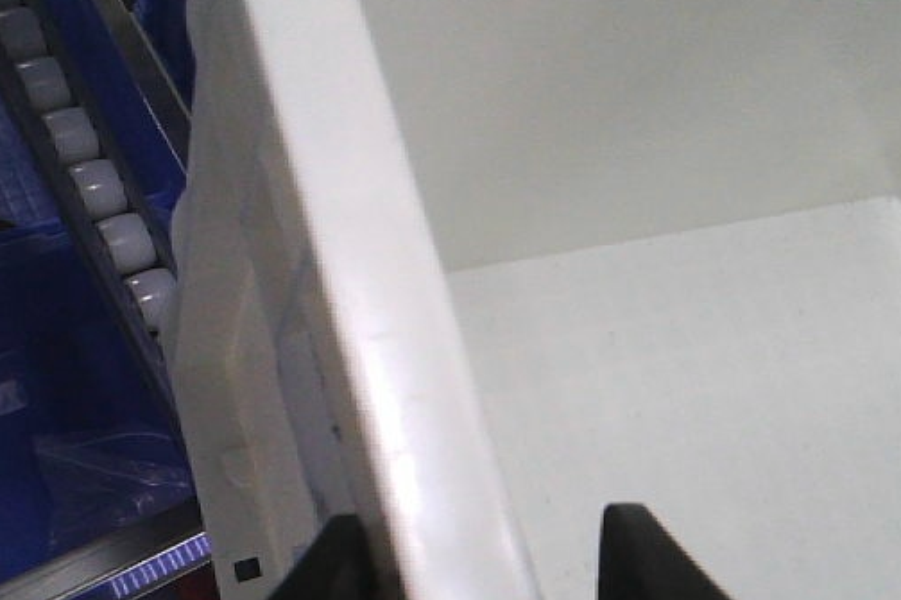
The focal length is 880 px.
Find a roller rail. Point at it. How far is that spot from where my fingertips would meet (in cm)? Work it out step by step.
Where the fingertips would meet: pixel (491, 569), depth ≈ 12.0 cm
Roller rail: pixel (90, 176), depth ≈ 48.8 cm
Ahead = object depth − fingertip depth = 48.8 − 12.0 = 36.8 cm
Right of the fingertips ≈ -21.9 cm
Down from the fingertips ≈ -12.5 cm
Distance = √(ahead² + right² + down²) = √(36.8² + (-21.9)² + (-12.5)²) = 44.6 cm
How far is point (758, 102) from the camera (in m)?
0.302
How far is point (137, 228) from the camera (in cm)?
48.5
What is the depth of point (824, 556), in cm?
36.6
